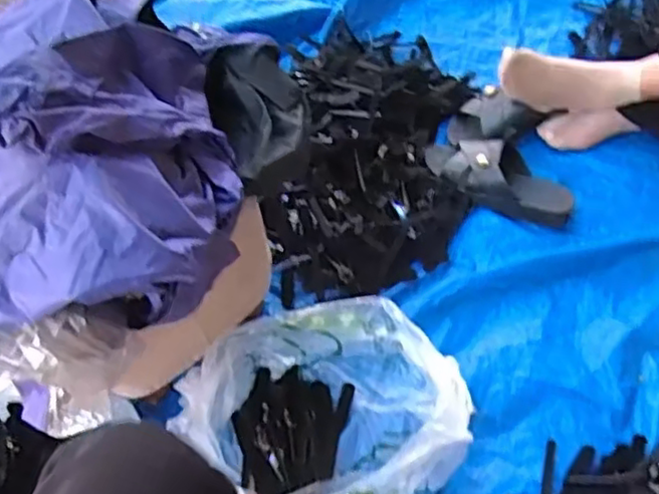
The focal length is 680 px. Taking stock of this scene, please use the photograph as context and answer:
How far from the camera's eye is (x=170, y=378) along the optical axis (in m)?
0.81

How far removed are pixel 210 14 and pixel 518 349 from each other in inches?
32.59

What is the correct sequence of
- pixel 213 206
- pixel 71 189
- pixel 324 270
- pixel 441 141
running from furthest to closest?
1. pixel 441 141
2. pixel 324 270
3. pixel 213 206
4. pixel 71 189

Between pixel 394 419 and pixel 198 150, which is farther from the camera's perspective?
pixel 394 419

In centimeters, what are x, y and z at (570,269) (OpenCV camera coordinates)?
(33.2, 3.1, 94.5)

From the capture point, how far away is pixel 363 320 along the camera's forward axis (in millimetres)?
820

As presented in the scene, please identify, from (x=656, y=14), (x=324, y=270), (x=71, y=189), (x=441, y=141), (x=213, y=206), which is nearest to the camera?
(x=71, y=189)

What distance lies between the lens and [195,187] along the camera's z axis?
25.06 inches

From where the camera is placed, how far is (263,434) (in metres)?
0.80

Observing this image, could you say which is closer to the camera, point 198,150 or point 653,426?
point 198,150

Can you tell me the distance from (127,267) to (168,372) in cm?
28.4

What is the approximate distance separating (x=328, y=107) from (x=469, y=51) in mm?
366

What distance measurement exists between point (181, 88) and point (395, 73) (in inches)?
18.07

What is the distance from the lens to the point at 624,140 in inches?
42.77

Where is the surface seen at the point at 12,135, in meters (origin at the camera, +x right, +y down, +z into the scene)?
(-0.252, -0.089, 0.543)

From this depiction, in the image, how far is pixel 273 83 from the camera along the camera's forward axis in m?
0.76

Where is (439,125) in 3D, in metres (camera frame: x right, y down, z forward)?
(0.182, -0.202, 1.133)

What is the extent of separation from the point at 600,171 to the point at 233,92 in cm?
60.8

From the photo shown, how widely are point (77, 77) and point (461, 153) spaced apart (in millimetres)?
589

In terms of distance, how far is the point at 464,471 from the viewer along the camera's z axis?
805 millimetres

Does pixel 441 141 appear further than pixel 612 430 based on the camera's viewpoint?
Yes

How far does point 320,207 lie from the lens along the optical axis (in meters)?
0.99

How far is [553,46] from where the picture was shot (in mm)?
1242
